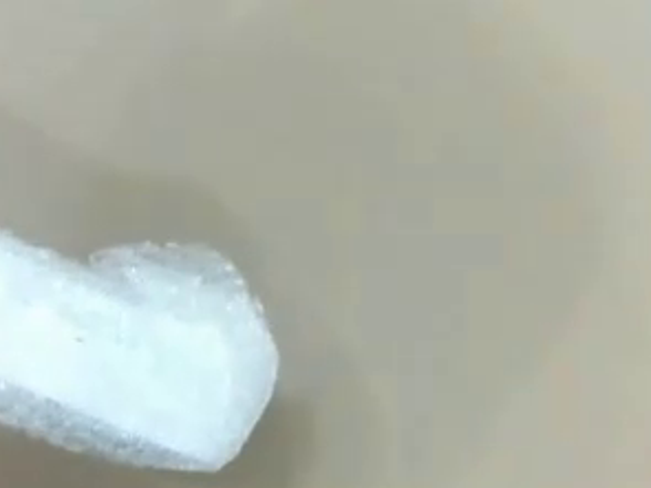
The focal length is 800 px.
What's the distance from my viewpoint to the spot at column 312, row 449? (in centimetres)
38.2 cm
How far does the camera sit from the spot at column 137, row 422? (in centimetres)
29.4 cm
At what distance from the camera does the spot at column 54, row 325 appear? (in centimetres)
29.4 cm
I want to know how far the spot at column 442, row 82 is from the camera. (in centimetres)
41.6 cm
Could you figure out which of the spot at column 614, row 78 and the spot at column 31, row 239 is farther away?
the spot at column 614, row 78
how far between the spot at column 442, row 82 and the spot at column 312, row 449
(in centimetres)
19.9 cm
Straight-line distance, the spot at column 404, row 149 to the spot at column 614, row 78? (in centimetres)
13.7 cm
Find the depth of the spot at column 404, row 149. (in centimetres)
40.8 cm
